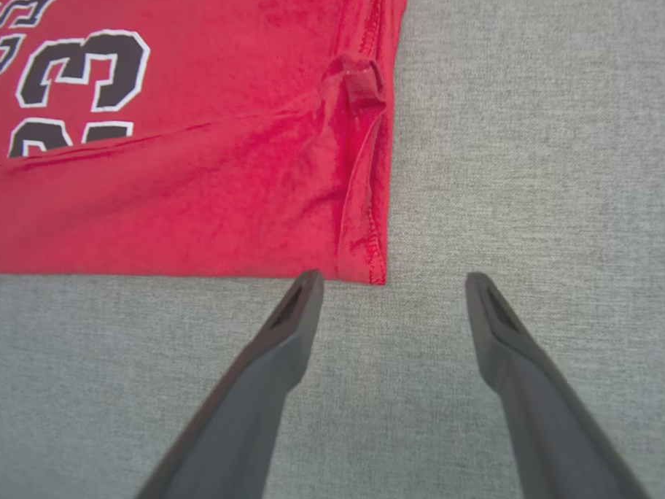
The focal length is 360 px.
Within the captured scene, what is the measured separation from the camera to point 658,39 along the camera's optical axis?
12.6 cm

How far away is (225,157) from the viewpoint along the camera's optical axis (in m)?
0.163

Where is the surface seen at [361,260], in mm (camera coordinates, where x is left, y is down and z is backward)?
(-11, 4, -138)

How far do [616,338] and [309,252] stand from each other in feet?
0.400

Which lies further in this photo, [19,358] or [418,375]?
[19,358]

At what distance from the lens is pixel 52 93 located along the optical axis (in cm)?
20.3

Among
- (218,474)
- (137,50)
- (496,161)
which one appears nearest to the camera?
(218,474)

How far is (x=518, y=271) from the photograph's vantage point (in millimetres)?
131

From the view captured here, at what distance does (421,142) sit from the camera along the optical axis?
0.146 metres

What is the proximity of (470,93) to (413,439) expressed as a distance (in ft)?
0.474

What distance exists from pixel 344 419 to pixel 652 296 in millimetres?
129

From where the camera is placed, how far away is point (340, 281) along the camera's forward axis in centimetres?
15.1

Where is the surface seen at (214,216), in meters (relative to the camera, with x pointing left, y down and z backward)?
(0.051, -0.015, -0.164)

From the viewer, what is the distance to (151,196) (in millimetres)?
173

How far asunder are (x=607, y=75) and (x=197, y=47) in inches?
7.31

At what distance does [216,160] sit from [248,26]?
0.222 ft

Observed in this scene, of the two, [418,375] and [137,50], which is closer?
[418,375]

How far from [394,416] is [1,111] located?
261 millimetres

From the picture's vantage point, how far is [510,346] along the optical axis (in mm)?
73

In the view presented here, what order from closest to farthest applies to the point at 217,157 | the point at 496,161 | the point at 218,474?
the point at 218,474, the point at 496,161, the point at 217,157

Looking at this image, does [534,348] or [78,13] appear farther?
[78,13]

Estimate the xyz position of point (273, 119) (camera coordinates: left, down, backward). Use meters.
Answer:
(0.025, -0.055, -0.155)

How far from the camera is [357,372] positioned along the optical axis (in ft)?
0.482
